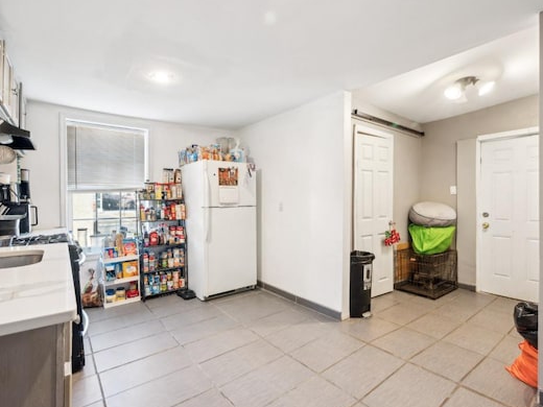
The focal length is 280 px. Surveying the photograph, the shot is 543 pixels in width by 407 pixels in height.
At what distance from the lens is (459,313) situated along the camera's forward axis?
3193 mm

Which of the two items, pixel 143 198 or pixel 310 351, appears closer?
pixel 310 351

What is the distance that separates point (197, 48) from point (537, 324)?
3.00m

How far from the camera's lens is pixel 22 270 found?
124 cm

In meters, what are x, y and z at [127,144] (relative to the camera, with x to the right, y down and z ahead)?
(-1.90, -0.78, 3.55)

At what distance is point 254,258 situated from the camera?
12.5ft

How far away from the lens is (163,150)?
3761 mm

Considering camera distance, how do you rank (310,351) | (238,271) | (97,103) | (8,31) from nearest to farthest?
1. (8,31)
2. (310,351)
3. (97,103)
4. (238,271)

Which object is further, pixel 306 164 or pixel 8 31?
pixel 306 164

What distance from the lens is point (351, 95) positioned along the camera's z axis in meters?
3.09

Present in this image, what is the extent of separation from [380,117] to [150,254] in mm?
3477

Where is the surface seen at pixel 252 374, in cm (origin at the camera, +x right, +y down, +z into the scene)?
(-15, 122, 199)

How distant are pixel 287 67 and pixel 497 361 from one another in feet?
9.23

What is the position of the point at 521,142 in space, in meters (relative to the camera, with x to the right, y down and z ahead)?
(3.00, -0.74, 3.62)

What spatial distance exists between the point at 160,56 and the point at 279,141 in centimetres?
184

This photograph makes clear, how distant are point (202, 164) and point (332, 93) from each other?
5.46 ft

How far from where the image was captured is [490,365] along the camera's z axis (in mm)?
2214

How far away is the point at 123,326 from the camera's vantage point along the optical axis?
8.71 feet

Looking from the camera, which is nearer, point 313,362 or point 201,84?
point 313,362

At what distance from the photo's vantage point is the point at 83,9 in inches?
59.6

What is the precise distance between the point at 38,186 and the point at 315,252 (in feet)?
10.4

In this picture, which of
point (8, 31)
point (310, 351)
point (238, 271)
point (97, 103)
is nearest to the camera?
point (8, 31)

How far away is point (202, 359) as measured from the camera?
2148 mm
